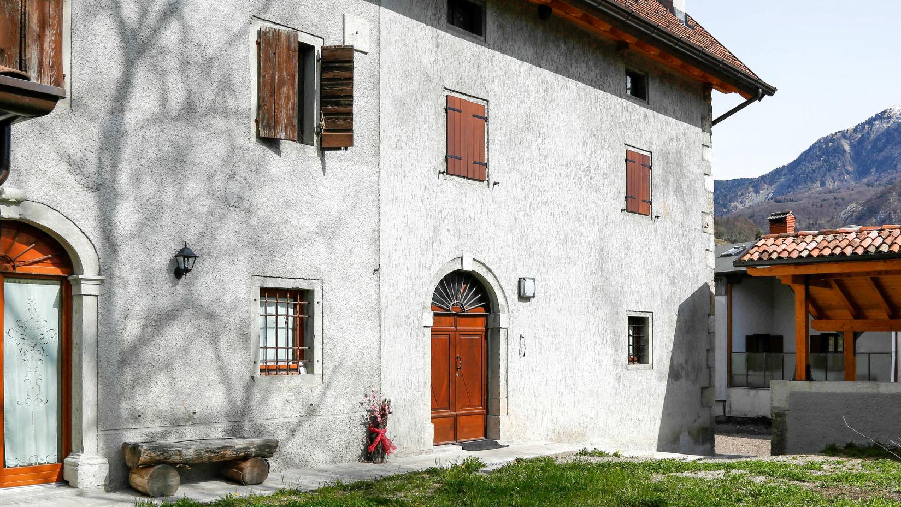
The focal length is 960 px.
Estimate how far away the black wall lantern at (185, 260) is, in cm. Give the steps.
Edge pixels: (195, 252), (174, 275)
True size ≈ 30.6 cm
Size in pixels = √((195 − 174)² + (275 − 252)²) = 31 px
Depth = focal length × true size / size in pixels = 960 × 30.6 / 31 = 947.6 cm
